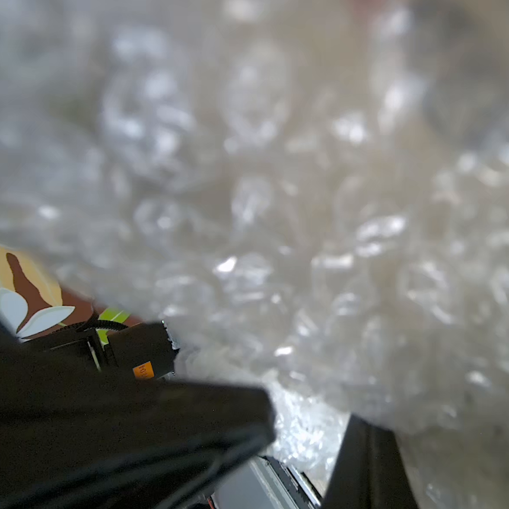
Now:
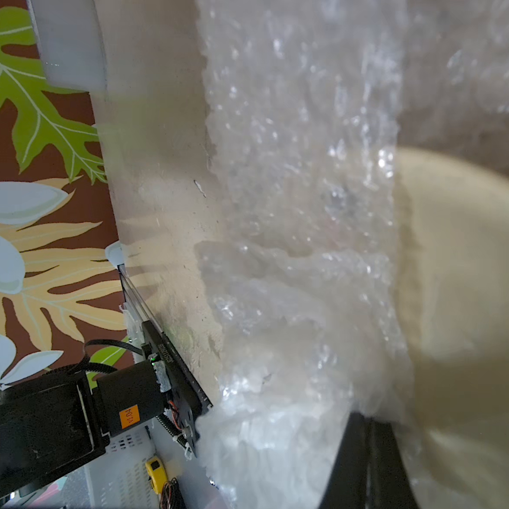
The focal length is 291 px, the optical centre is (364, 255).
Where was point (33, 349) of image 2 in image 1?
[44, 304]
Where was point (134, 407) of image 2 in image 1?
[147, 363]
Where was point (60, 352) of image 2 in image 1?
[72, 308]
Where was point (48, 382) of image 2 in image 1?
[61, 339]
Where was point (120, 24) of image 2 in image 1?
out of view
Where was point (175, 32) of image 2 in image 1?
out of view
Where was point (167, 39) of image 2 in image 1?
out of view
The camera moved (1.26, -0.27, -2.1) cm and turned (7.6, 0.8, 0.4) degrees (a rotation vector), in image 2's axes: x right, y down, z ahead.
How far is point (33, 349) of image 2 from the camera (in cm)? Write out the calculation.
Same point in image 1: (44, 304)
Lens distortion: small, but non-square pixels can throw off triangulation
Estimated depth ≈ 48.3 cm
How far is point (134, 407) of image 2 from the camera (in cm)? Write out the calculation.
Same point in image 1: (147, 363)
Lens distortion: small, but non-square pixels can throw off triangulation
Estimated depth ≈ 32.1 cm
